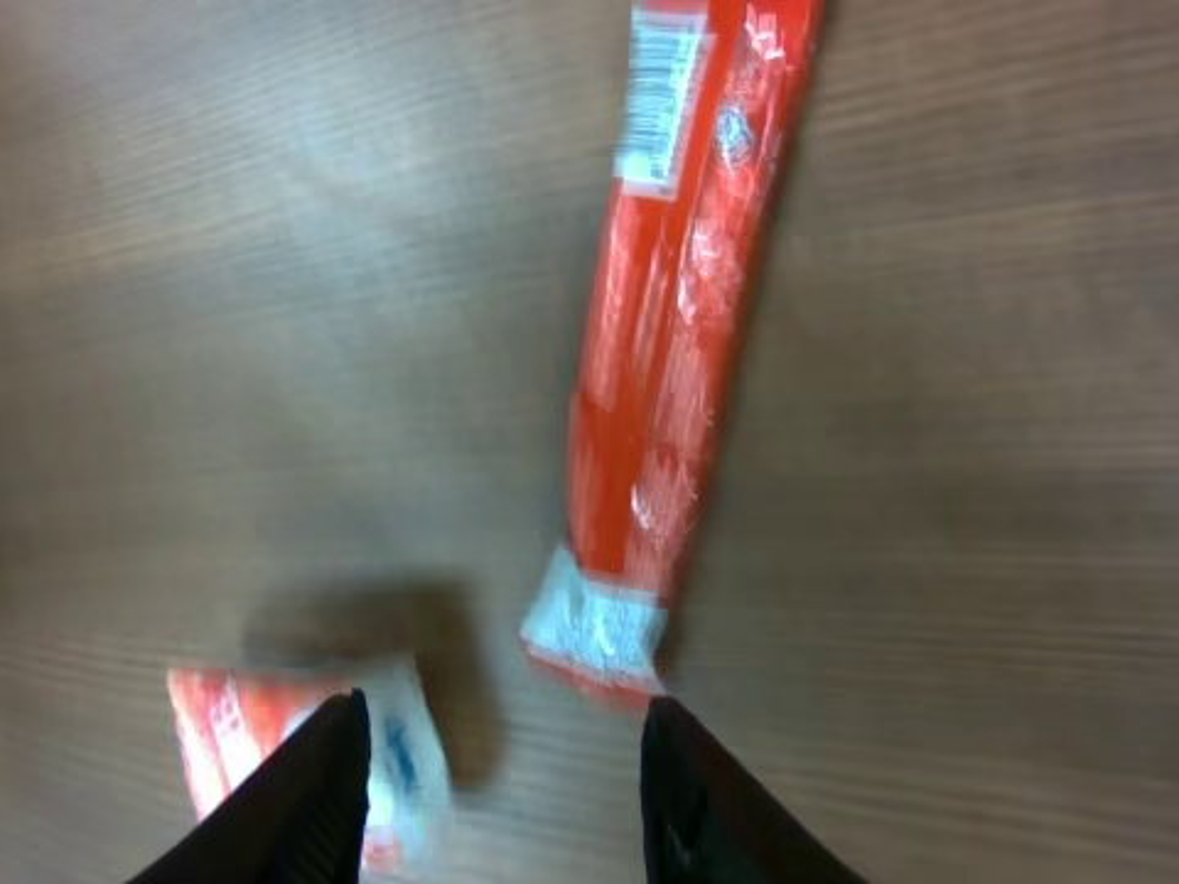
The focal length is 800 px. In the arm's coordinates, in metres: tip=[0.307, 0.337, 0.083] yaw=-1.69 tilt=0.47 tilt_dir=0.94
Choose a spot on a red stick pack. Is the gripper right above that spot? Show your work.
Red stick pack: at (720, 50)
Where the gripper would land: (666, 532)
Offset right in the image ≈ 0.006 m
Offset up in the image ≈ 0.095 m
Image right, in the arm's axes = (cos(yaw), sin(yaw)) = (cos(-1.69), sin(-1.69)) = (-0.119, -0.993)
Image up, in the arm's axes = (-sin(yaw), cos(yaw)) = (0.993, -0.119)
Move = offset right · image right + offset up · image up = 0.006 · (-0.119, -0.993) + 0.095 · (0.993, -0.119) = (0.094, -0.017) m
Goal = tip + move = (0.307, 0.337) + (0.094, -0.017) = (0.401, 0.320) m
Length of the move = √(0.094² + (-0.017)²) = 0.096 m
Lined up (within 0.02 m)? 0.096 ≥ 0.02, so no
